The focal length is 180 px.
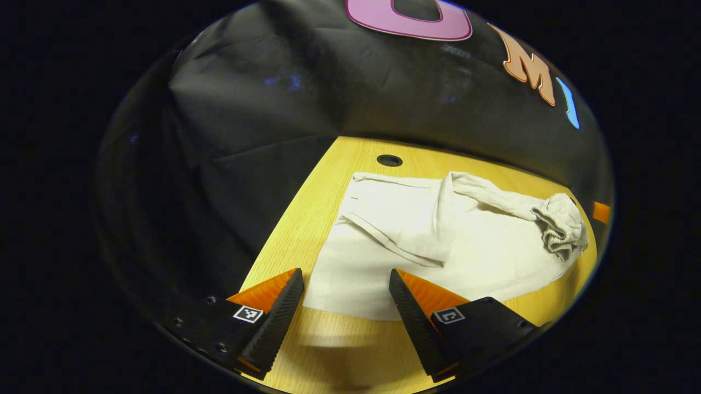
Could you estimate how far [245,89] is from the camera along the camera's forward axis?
10.37 inches

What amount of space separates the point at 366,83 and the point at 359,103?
0.06 meters

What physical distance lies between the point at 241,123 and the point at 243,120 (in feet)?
0.03

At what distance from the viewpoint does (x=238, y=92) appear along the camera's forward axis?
0.856 feet

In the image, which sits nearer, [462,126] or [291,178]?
[462,126]

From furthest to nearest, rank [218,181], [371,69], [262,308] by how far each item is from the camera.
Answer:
[218,181], [371,69], [262,308]

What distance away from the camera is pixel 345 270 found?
16.0 centimetres

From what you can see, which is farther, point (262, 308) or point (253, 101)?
point (253, 101)

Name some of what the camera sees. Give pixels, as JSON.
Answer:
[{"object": "cuffs", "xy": [377, 189]}, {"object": "gathered waist", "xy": [562, 230]}]

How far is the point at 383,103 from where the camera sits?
1.097 ft

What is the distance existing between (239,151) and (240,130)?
0.06 meters

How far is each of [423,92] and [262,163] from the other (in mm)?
436

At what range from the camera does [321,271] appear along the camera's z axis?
158 mm

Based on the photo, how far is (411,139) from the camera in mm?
399

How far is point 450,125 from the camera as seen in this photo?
34.1 centimetres

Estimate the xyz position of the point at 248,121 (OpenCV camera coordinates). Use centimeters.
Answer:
(-23.8, -20.8, 32.2)

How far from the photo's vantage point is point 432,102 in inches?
11.93

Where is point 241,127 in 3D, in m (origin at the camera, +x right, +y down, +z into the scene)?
(-0.259, -0.196, 0.323)
